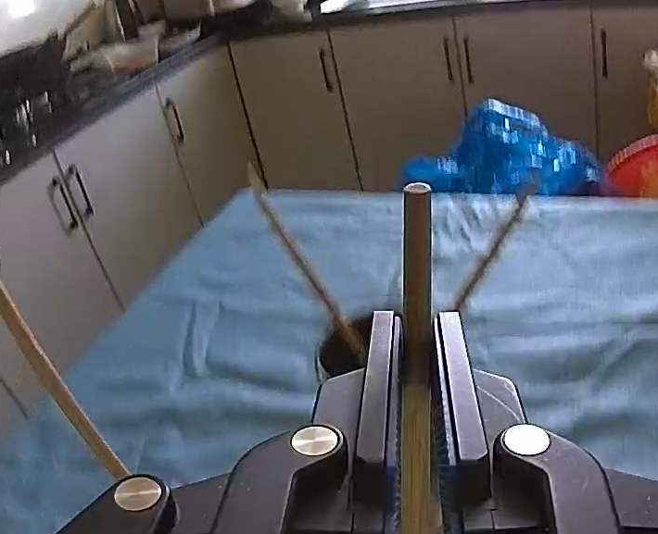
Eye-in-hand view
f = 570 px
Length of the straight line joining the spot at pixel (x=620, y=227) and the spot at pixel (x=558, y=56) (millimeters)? 951
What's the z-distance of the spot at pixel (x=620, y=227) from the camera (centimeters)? 54
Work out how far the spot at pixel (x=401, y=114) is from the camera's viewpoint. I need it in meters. 1.59
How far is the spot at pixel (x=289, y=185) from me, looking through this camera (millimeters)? 1923
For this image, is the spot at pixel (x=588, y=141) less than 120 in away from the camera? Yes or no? Yes
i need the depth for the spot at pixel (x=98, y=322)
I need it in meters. 1.32
